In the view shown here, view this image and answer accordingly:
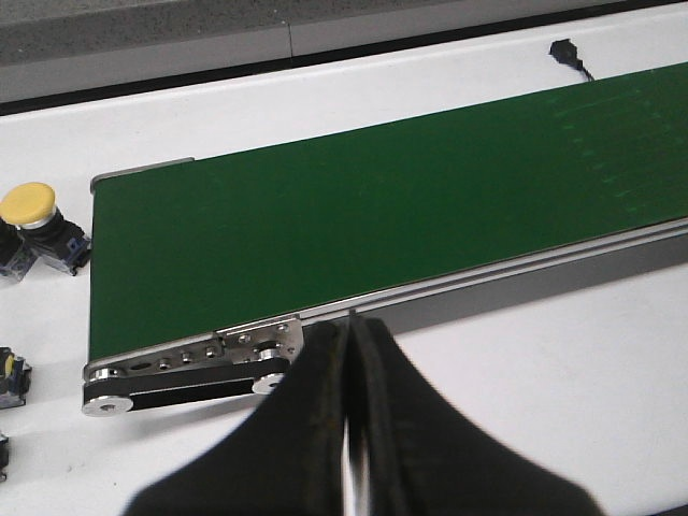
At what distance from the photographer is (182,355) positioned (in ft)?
1.060

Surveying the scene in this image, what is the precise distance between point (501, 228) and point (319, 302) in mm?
135

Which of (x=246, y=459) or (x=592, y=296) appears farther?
(x=592, y=296)

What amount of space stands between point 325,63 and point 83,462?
0.438 meters

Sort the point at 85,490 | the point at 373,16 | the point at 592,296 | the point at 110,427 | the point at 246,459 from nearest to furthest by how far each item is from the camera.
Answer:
the point at 246,459
the point at 85,490
the point at 110,427
the point at 592,296
the point at 373,16

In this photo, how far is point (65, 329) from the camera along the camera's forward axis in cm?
40.4

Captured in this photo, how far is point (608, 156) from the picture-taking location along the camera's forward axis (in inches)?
15.65

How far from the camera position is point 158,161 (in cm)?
50.4

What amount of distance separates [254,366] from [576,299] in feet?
0.812

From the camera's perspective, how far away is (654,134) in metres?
0.409

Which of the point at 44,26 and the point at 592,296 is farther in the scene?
the point at 44,26

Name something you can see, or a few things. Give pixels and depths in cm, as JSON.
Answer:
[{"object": "small black connector", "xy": [567, 53], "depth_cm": 56.5}, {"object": "yellow mushroom-head push button", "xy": [31, 210], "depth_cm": 37.7}]

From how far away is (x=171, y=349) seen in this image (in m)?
0.319

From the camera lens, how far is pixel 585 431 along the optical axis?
34.8cm

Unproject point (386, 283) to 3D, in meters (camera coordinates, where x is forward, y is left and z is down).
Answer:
(0.340, -0.027, 0.032)

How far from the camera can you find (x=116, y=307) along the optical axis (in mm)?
336

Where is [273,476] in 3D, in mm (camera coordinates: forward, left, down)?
(61, 8, 28)

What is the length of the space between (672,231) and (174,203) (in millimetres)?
353
